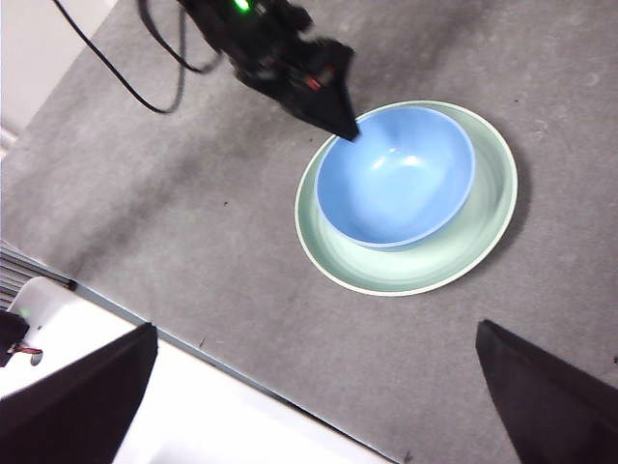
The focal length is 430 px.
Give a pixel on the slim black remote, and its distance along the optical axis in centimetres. no slim black remote visible
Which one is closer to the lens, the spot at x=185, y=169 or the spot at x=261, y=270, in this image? the spot at x=261, y=270
